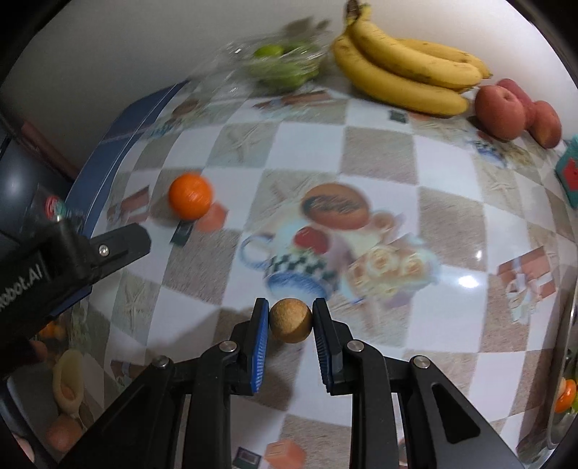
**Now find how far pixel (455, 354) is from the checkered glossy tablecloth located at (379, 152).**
17.3 cm.

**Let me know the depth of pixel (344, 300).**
13.9 cm.

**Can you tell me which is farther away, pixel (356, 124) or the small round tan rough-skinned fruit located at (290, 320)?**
Pixel (356, 124).

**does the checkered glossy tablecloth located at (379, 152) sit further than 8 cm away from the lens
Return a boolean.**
True

